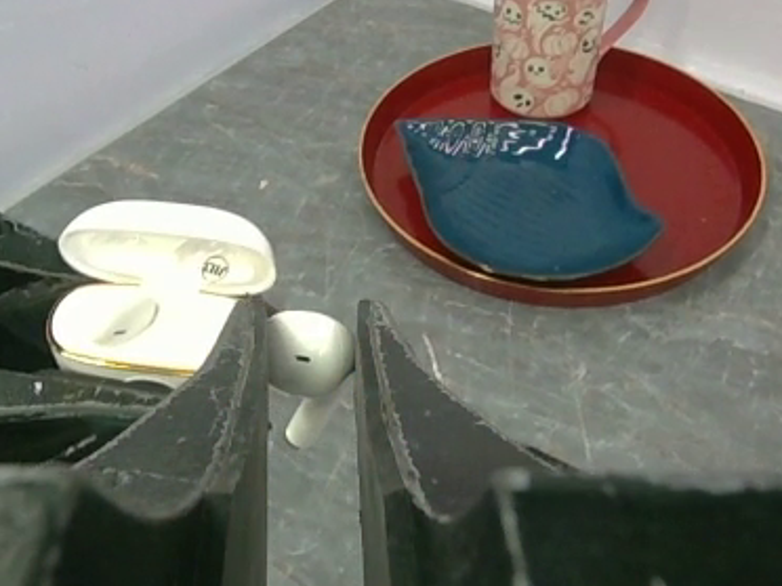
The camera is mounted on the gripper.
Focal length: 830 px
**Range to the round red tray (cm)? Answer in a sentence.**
From the look of it, the round red tray is 64.0 centimetres from the camera.

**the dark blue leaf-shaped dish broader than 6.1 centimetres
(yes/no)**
Yes.

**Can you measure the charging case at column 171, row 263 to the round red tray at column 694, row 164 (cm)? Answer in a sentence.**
distance from the charging case at column 171, row 263 to the round red tray at column 694, row 164 is roughly 54.7 centimetres

